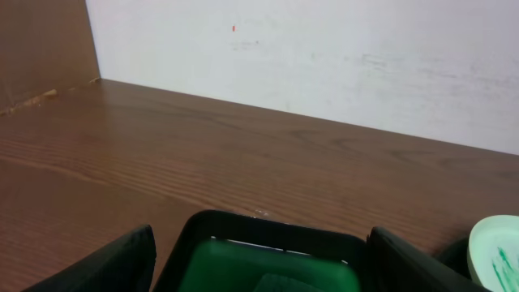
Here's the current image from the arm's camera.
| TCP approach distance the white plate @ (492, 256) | 134 mm |
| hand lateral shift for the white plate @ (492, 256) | Right: 253 mm |
